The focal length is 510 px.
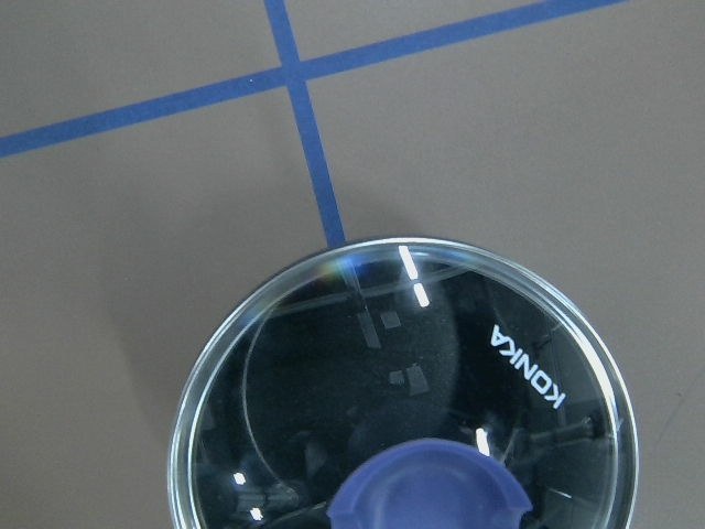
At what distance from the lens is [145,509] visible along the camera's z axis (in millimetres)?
281

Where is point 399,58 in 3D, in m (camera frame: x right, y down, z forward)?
(0.025, -0.109, 0.268)

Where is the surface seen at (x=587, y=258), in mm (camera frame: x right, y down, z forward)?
(129, -4, 280)

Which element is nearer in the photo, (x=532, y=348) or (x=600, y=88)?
(x=532, y=348)

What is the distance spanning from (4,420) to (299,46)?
253 mm

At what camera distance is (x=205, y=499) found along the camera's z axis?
200 millimetres

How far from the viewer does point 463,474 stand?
143mm

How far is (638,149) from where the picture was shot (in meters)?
0.277

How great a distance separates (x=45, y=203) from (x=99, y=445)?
0.133 m

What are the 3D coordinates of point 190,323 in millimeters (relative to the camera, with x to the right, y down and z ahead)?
(-87, 30, 274)

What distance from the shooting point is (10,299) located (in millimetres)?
269

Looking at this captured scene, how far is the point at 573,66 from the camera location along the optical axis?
272 millimetres

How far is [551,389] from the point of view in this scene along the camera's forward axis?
0.219m

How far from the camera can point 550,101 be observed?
0.273 meters

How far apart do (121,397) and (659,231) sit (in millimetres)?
306

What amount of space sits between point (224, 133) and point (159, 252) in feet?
0.234

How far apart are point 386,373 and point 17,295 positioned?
0.198 meters

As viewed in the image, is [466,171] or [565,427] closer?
[565,427]

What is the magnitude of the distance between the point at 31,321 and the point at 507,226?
0.259m

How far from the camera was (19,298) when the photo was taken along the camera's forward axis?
0.269 m

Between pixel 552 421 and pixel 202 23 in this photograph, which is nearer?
pixel 552 421
